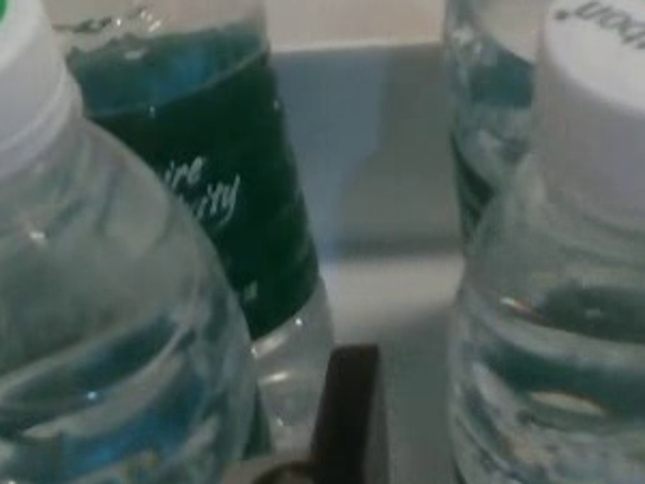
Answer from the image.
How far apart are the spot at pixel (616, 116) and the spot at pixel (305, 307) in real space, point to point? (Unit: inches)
7.0 inches
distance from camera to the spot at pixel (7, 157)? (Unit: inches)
6.7 inches
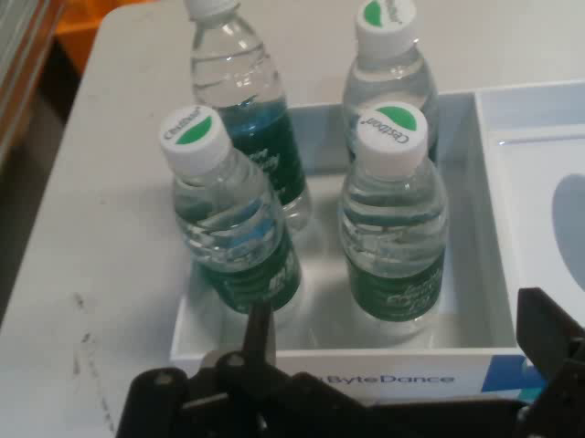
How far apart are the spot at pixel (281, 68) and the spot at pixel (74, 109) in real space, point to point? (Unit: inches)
8.4 inches
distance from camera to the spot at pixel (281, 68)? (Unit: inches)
22.0 inches
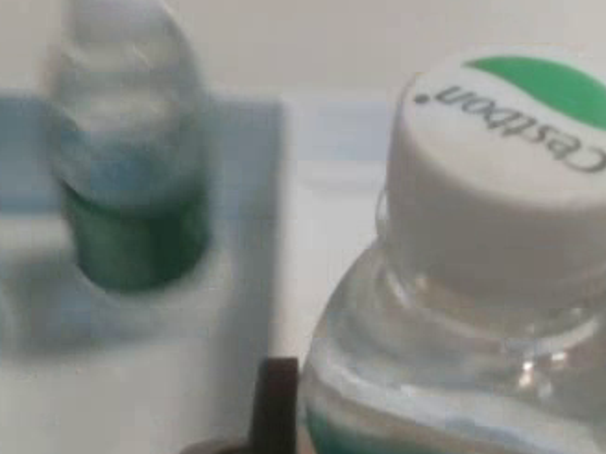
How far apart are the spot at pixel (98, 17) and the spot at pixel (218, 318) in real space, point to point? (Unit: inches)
7.1 inches
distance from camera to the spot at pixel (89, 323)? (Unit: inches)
19.1 inches
